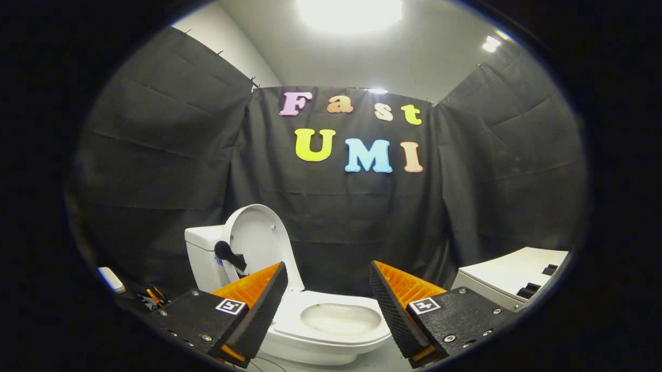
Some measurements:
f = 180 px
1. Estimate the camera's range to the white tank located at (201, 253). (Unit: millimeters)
It's about 341 millimeters away.
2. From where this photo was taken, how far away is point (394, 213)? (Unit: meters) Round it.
Depth: 1.23 meters.
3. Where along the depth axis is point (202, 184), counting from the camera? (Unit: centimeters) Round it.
I'd estimate 100 centimeters.
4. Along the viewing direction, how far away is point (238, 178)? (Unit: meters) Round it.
Its depth is about 1.22 meters.
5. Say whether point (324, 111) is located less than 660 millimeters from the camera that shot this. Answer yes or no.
No.
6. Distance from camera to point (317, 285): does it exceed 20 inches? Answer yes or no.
Yes.
